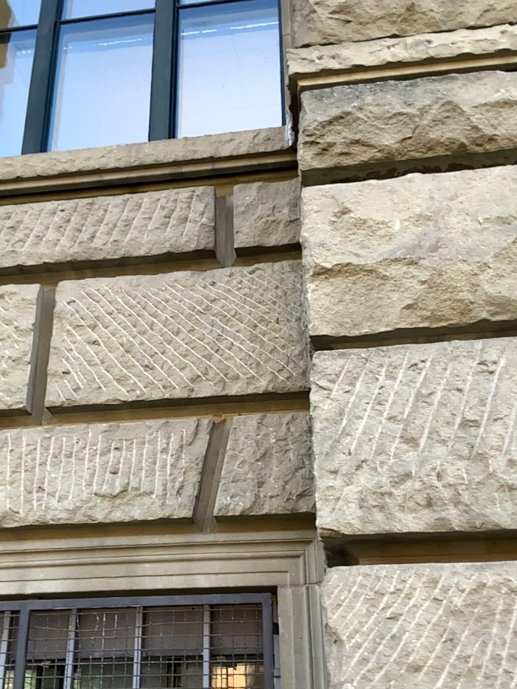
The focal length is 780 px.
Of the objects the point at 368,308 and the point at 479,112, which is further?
the point at 479,112

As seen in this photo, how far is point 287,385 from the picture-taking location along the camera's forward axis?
7.36ft

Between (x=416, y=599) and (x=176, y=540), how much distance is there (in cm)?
78

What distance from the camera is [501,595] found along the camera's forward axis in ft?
5.05

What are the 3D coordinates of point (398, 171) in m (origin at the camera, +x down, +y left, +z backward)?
(-0.47, -0.38, -2.16)

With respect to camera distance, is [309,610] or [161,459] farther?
[161,459]

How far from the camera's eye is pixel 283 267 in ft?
7.99

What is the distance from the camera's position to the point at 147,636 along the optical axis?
85.1 inches

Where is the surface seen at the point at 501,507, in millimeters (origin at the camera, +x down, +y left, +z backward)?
(336, -501, -1621)

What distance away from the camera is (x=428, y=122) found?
2.12m

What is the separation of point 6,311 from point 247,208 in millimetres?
836

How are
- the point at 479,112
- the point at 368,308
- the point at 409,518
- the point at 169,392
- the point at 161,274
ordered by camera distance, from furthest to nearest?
the point at 161,274 → the point at 169,392 → the point at 479,112 → the point at 368,308 → the point at 409,518

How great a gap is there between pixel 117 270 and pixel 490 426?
130 cm

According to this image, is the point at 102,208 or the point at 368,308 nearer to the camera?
the point at 368,308

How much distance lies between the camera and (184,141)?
8.86 ft

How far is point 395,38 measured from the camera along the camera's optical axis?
2.37 meters

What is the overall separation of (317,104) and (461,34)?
1.61 feet

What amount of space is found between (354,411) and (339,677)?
565 millimetres

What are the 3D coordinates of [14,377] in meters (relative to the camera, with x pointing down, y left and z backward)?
(0.10, 0.74, -2.36)

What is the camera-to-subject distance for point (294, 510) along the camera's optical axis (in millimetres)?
2074

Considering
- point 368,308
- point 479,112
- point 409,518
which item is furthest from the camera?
point 479,112

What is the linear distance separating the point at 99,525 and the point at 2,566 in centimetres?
31

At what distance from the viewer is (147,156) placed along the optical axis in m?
2.68
